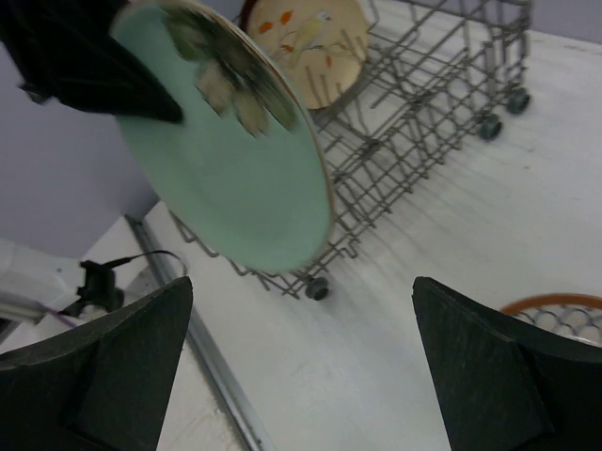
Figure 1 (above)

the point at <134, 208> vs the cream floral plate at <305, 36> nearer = the cream floral plate at <305, 36>
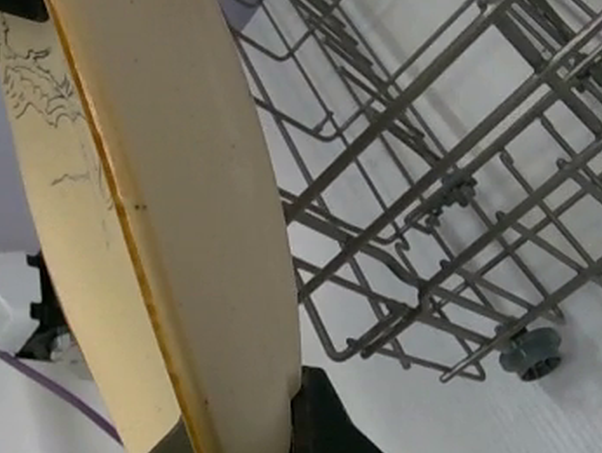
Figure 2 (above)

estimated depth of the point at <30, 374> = 77.3 cm
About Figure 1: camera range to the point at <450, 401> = 11.1 cm
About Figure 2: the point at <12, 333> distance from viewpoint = 49.2 cm
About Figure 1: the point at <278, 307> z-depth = 55.3 cm
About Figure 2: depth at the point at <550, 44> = 44.5 cm
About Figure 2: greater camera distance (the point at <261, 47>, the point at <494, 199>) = the point at <261, 47>
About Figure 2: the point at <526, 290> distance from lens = 41.8 cm
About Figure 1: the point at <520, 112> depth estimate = 50.5 cm
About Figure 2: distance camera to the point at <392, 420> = 45.7 cm
